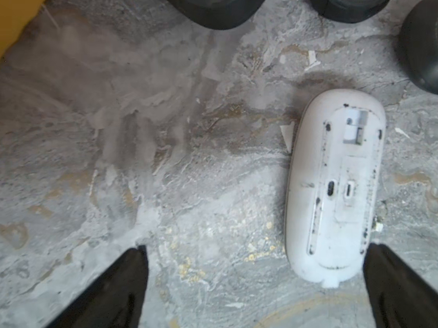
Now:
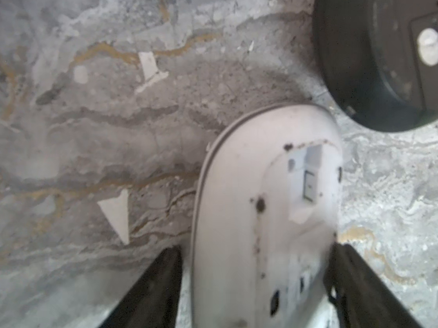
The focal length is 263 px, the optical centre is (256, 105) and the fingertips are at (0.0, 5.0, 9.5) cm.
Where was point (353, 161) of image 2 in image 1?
[418, 127]
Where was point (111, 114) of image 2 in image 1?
[292, 80]
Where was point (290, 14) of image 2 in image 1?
[383, 35]
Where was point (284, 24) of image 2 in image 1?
[380, 40]
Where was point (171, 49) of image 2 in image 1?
[323, 50]
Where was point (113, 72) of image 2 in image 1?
[296, 59]
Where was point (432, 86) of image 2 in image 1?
out of view
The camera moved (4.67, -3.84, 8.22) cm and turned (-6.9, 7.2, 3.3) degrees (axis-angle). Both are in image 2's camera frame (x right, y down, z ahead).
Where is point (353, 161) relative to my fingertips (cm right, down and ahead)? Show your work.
Match in image 1: (418, 127)
Lens distortion: small
With the camera's turn undone = (418, 127) rotated by (6.9, -7.2, -3.3) degrees = (375, 87)
Parallax in y = 87 - 161 = -74 px
Pixels from centre = 87 - 105 = -18 px
Depth = (focal length · move down - pixels from centre · move ahead) / parallax = (263 · (-3.84) - (-18) · 8.22) / (-74) = (-1009.92 - (-147.96)) / (-74) = -861.96 / (-74) = 11.6 cm
Right of the camera ≈ 4.3 cm
Down from the camera ≈ 2.3 cm
Offset = (right, down, depth) - fingertips = (4.3, 2.3, 11.6) - (0.0, 5.0, 9.5) = (4.3, -2.7, 2.1) cm
If I closed now, would that point be between the fingertips? no
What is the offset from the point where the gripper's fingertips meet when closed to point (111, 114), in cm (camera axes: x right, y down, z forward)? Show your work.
Match in image 1: (292, 80)
Lens distortion: small
With the camera's turn undone = (292, 80) rotated by (6.9, -7.2, -3.3) degrees = (257, 47)
Parallax in x = 257 - 111 = 146 px
Pixels from centre = 257 - 256 = 1 px
Depth = (focal length · move right - pixels from centre · move ahead) / parallax = (263 · 4.67 - 1 · 8.22) / 146 = (1228.21 - 8.22) / 146 = 1219.99 / 146 = 8.4 cm
Right of the camera = (x - centre x) · depth / focal length = (111 - 256) · 8.4 / 263 = -4.6 cm
Down from the camera = (y - centre y) · depth / focal length = (114 - 105) · 8.4 / 263 = 0.3 cm
Offset = (right, down, depth) - fingertips = (-4.6, 0.3, 8.4) - (0.0, 5.0, 9.5) = (-4.6, -4.7, -1.1) cm
If I closed now, would that point be between the fingertips? no
